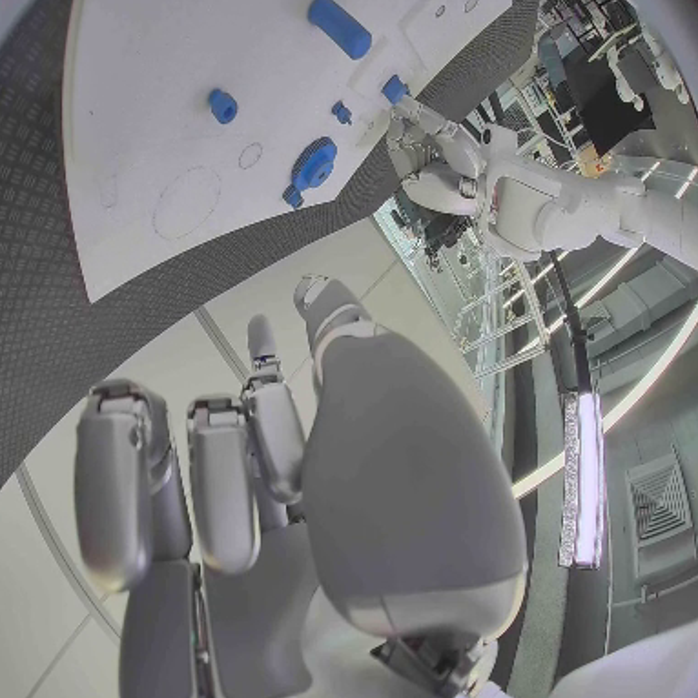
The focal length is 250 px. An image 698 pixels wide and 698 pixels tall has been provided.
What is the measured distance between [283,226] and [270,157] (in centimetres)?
16.5

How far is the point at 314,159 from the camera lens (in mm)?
241

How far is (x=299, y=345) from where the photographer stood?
113.3 cm

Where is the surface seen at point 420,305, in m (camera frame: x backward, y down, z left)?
(-1.223, -0.180, -0.362)

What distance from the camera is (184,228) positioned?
0.603 feet

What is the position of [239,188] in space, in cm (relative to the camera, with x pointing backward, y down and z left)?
(-20.5, -12.7, 10.3)

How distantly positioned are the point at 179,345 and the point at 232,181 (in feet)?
3.165

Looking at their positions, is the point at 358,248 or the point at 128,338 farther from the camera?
the point at 358,248

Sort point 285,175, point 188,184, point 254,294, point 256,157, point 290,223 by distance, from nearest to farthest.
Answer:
1. point 188,184
2. point 256,157
3. point 285,175
4. point 290,223
5. point 254,294

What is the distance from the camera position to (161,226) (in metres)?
0.156

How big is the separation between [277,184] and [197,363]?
3.017 feet

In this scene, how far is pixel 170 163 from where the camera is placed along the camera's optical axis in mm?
121

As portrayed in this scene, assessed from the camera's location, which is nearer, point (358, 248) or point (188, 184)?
point (188, 184)

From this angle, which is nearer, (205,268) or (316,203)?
(205,268)

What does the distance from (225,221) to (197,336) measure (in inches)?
36.56

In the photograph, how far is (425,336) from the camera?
123.0cm

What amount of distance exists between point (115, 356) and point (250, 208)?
0.723ft

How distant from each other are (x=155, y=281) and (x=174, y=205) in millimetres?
88

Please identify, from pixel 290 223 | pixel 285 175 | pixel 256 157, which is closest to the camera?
pixel 256 157

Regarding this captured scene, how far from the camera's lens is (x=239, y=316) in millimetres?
1094

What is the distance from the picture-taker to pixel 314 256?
44.83 inches

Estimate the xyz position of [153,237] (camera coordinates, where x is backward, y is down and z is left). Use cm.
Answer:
(-15.7, -7.9, 16.0)

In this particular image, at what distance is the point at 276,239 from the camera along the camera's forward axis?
0.379 metres
